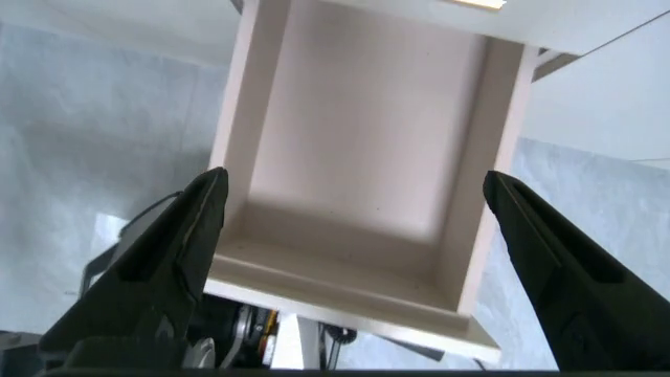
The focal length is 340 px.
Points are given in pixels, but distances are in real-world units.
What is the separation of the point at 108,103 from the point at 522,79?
1009 millimetres

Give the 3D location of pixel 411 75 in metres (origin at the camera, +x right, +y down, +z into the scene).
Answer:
(0.124, -0.175, 0.537)

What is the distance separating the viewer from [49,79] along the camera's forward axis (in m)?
0.95

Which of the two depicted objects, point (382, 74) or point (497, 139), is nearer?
point (497, 139)

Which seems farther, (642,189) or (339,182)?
(642,189)

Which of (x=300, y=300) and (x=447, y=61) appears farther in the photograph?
(x=447, y=61)

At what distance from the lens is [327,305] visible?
39.0 cm

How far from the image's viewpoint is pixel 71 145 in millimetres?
958

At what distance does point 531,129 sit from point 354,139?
1.342 feet

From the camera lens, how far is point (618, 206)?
882mm

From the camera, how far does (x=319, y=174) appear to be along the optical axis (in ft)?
1.81

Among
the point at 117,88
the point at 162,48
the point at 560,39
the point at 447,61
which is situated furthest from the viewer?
the point at 117,88

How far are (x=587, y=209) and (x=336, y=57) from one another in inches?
31.12

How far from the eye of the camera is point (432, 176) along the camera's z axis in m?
0.54

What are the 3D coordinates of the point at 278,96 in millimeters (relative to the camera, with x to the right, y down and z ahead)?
(-86, -145, 551)

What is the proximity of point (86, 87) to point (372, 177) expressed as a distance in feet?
2.89

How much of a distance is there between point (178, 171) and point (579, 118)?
3.026 ft

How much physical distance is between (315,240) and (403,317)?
0.20 m

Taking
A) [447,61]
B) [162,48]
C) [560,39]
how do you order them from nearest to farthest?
1. [560,39]
2. [447,61]
3. [162,48]

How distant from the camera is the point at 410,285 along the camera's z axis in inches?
19.20

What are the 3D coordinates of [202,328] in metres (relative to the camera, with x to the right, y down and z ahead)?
(-0.270, 0.292, 0.709)

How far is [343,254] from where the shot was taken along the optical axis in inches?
21.57

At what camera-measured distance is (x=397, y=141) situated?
54.4cm
